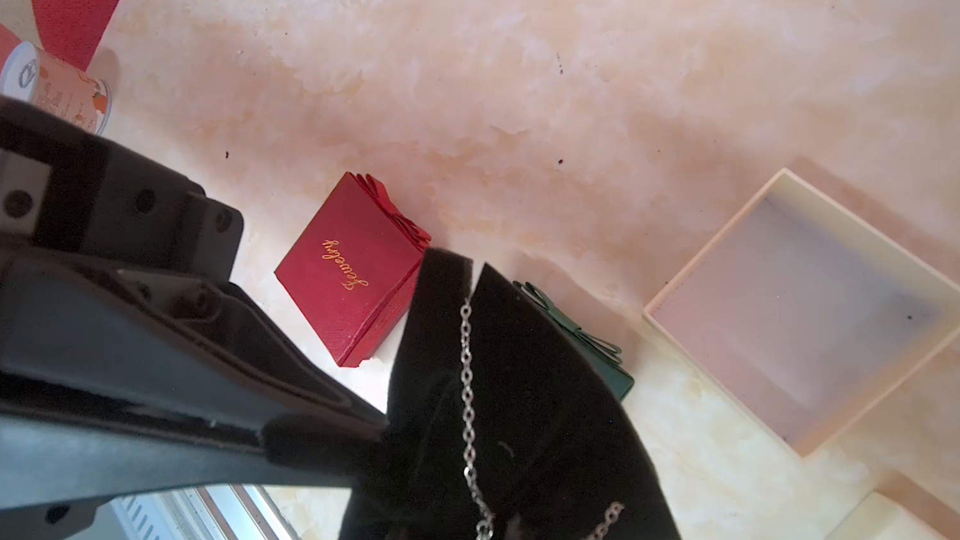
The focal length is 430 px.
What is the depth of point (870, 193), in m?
0.20
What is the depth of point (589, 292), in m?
0.24
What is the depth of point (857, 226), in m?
0.19
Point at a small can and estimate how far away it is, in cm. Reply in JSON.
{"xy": [39, 80], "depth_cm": 41.0}
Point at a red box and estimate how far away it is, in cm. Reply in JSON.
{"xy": [350, 266], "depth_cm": 26.7}
